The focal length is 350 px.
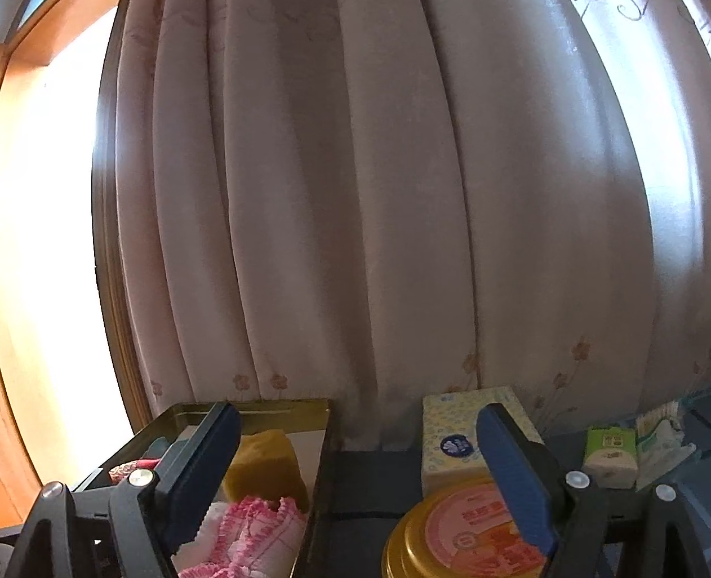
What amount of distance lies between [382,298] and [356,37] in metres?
0.241

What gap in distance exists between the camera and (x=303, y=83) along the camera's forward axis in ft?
0.897

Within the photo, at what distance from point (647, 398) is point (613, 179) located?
0.794 feet

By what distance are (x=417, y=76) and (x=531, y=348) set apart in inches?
10.48

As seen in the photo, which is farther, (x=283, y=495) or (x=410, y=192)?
(x=410, y=192)

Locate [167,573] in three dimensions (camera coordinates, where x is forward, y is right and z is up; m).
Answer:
(0.038, -0.033, -0.048)

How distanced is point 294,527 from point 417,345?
191mm

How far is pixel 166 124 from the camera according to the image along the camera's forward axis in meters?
0.275

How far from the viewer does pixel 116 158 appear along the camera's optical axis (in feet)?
0.894

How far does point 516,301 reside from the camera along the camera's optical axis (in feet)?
0.943

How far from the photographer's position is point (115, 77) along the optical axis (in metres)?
0.355

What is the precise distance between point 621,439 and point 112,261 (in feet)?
1.974

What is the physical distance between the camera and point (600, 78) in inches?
8.48

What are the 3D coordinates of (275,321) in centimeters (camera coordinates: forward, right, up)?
(30.9, -7.3, -3.0)

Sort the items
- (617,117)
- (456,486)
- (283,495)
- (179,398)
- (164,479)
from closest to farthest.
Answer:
(164,479) < (456,486) < (283,495) < (617,117) < (179,398)

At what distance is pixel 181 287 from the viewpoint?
0.309 m

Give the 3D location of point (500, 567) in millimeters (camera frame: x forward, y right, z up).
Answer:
(107, 65, -123)

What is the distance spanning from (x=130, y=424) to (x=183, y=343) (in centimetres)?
23.8

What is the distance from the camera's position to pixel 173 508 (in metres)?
0.058

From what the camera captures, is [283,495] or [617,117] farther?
[617,117]

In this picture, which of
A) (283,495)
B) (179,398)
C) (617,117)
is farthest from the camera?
(179,398)

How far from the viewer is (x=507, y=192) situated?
269 millimetres

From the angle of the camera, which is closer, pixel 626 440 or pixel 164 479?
pixel 164 479
